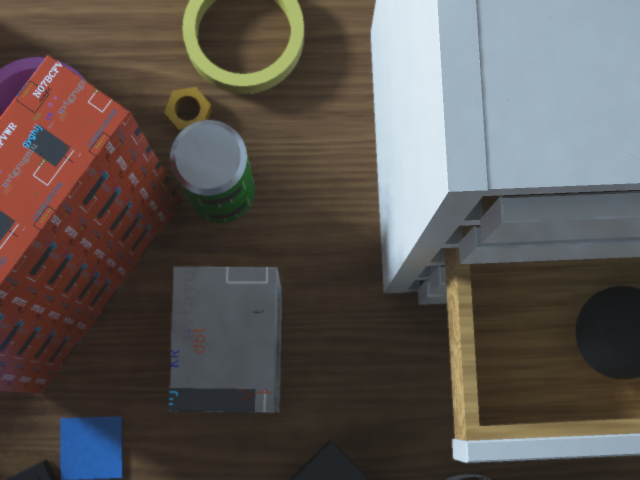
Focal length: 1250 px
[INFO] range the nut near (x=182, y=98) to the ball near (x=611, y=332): 41.4 cm
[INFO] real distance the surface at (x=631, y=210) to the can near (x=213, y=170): 37.1 cm
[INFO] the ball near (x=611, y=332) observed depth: 72.8 cm
